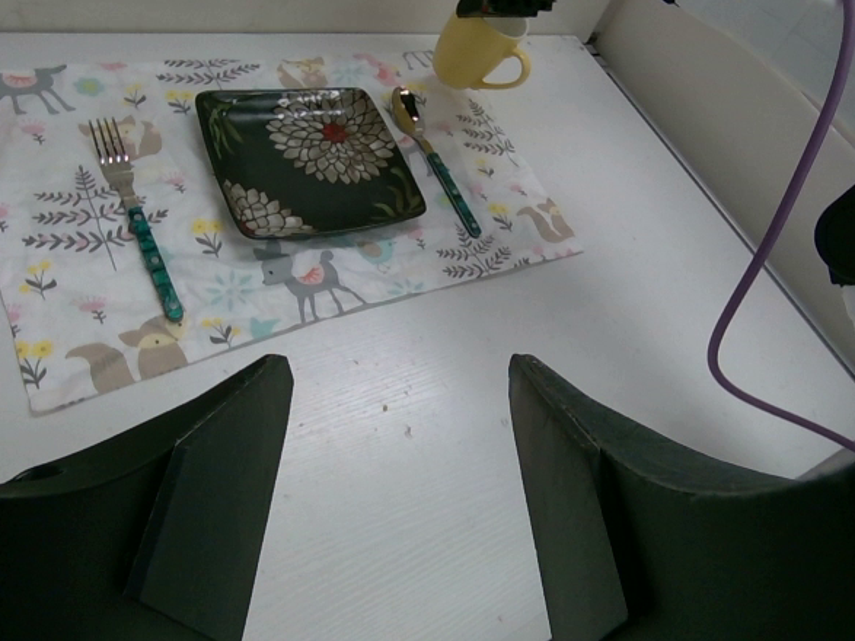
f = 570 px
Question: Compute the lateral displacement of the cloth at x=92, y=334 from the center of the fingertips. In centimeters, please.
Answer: left 24.2 centimeters

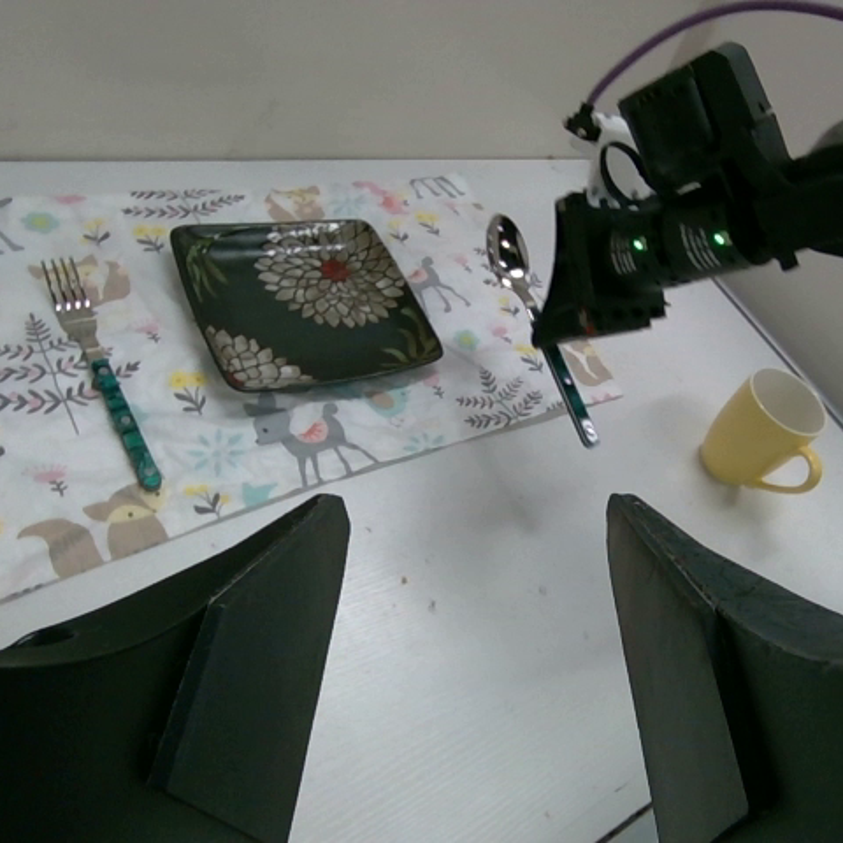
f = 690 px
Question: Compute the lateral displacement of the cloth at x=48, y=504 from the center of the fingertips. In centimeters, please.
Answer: left 28.3 centimeters

